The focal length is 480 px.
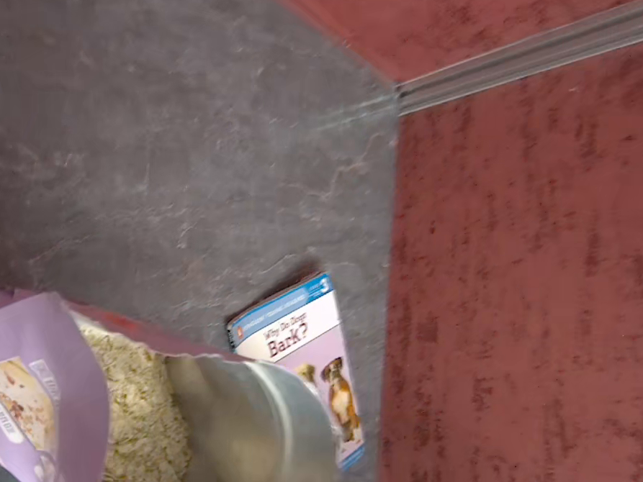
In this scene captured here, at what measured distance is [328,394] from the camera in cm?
58.0

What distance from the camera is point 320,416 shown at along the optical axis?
17.0cm

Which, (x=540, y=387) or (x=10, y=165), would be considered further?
(x=540, y=387)

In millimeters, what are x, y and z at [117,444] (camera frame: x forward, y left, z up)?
(217, 100, -95)

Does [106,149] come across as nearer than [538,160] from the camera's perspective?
Yes

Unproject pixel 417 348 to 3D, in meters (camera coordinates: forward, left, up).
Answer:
(0.757, -0.132, -0.150)

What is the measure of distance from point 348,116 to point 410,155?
0.600ft

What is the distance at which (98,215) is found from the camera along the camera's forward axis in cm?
37.4

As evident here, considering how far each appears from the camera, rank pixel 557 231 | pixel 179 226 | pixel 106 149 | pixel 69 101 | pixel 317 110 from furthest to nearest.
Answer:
pixel 557 231 > pixel 317 110 > pixel 179 226 > pixel 106 149 > pixel 69 101

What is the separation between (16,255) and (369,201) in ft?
1.589

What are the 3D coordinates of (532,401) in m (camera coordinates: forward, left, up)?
(0.662, -0.247, -0.187)

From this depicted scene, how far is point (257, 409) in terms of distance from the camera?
19.1 cm

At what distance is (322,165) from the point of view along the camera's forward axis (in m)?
0.627

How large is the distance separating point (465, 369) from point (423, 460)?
135 millimetres

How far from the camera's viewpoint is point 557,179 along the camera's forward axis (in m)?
0.706

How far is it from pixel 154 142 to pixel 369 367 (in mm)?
414

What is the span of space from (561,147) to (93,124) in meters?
0.576

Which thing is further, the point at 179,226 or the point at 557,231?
the point at 557,231

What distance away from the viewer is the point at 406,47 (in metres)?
0.739

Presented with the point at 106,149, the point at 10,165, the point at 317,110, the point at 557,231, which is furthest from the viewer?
the point at 557,231

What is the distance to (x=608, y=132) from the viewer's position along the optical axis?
27.04 inches

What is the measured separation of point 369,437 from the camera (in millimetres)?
677

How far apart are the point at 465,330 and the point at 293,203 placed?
311 mm
